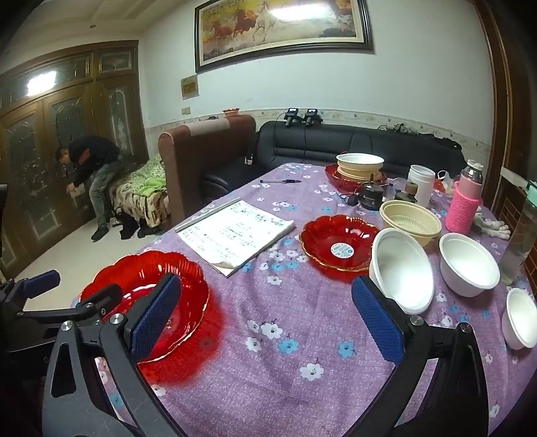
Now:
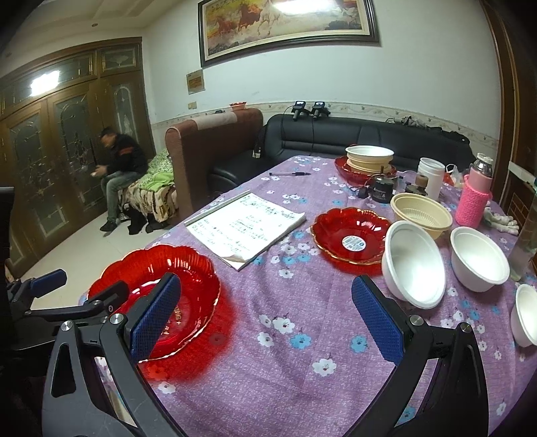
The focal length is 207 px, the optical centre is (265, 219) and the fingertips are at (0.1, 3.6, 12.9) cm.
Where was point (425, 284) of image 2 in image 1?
[413, 290]
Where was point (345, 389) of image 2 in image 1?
[332, 393]
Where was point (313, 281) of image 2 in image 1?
[301, 287]
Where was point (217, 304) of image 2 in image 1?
[206, 309]
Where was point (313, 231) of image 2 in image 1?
[302, 239]
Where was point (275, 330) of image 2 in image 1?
[263, 336]
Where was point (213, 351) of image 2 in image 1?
[203, 355]
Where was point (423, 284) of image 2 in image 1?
[411, 290]
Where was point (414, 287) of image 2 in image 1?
[402, 294]
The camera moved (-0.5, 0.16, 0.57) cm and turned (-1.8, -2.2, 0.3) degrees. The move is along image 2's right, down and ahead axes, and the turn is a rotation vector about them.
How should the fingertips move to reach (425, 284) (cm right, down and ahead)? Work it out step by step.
In image 1: (413, 290)
Lens distortion: too large to triangulate
Estimated depth ≈ 23.0 cm
Right of the camera ≈ 23.9 cm
Down from the camera ≈ 9.7 cm
From the fingertips = (right, down, depth) − fingertips = (23.9, 9.7, 23.0) − (0.1, 3.6, 12.9) = (23.8, 6.1, 10.1) cm
Between the fingers? no
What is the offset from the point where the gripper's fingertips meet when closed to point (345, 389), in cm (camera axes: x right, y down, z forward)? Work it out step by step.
In image 1: (332, 393)
Lens distortion: too large to triangulate
Estimated depth ≈ 14.7 cm
Right of the camera ≈ 8.2 cm
Down from the camera ≈ 17.4 cm
From the fingertips = (right, down, depth) − fingertips = (8.2, 17.4, 14.7) − (0.1, 3.6, 12.9) = (8.1, 13.8, 1.8) cm
Between the fingers? no
